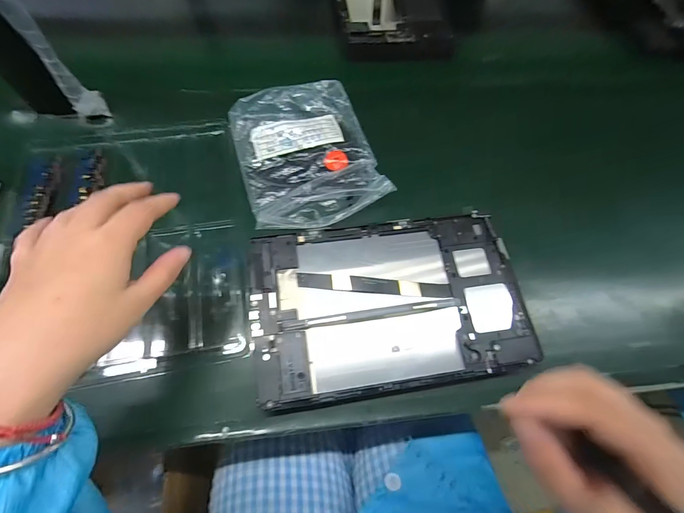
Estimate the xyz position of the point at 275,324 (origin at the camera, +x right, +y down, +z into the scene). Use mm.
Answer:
(-56, 57, 277)

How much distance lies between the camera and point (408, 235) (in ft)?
1.052

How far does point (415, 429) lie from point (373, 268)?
0.257m

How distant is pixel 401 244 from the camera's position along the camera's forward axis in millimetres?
317

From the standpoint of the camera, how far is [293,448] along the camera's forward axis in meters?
0.428

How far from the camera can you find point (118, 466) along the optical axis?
68.5 cm

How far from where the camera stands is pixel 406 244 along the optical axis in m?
0.317

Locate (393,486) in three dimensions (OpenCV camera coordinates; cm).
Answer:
(6.1, 27.4, 39.1)

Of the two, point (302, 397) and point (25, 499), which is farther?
point (302, 397)

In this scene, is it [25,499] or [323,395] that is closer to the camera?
[25,499]

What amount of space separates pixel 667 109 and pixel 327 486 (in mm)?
821

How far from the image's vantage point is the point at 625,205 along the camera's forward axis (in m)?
0.548

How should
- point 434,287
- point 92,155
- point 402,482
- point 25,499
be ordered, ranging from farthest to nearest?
point 402,482
point 92,155
point 434,287
point 25,499

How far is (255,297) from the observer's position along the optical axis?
11.19 inches

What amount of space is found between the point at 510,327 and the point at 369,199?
0.177 meters

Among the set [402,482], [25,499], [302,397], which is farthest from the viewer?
[402,482]

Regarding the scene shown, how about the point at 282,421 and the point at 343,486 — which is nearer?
the point at 282,421

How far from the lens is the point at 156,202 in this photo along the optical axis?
0.742ft

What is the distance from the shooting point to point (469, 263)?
1.027ft

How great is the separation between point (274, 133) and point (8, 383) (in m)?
0.294

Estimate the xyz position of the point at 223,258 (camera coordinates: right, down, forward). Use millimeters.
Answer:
(-118, 2, 328)

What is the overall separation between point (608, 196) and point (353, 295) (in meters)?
0.595

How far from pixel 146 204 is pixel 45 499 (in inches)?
6.57
